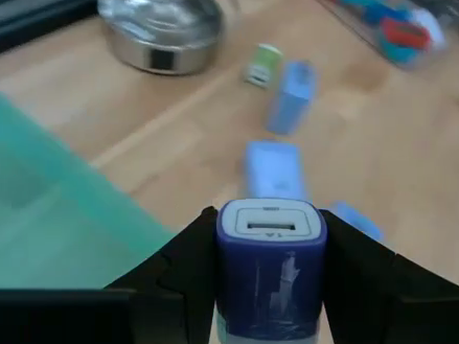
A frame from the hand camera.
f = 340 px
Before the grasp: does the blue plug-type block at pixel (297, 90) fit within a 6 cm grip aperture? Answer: Yes.
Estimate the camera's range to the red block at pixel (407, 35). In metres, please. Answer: 0.446 m.
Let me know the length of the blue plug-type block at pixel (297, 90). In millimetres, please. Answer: 71 mm.
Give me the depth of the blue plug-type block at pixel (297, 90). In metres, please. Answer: 0.300 m.
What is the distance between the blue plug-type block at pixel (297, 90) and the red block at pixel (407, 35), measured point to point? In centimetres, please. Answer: 25.1 cm.
